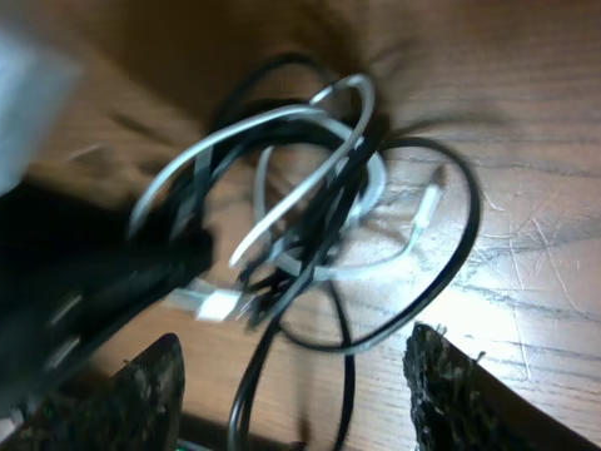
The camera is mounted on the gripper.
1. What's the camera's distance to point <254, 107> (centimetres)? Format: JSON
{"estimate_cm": 21.0}
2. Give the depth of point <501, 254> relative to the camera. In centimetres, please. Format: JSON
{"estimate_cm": 18.8}
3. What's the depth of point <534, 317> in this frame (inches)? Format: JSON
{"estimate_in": 7.6}
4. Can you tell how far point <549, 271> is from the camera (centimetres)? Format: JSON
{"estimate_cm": 18.3}
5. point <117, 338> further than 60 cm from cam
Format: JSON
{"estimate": false}
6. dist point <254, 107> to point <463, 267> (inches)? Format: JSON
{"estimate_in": 5.2}
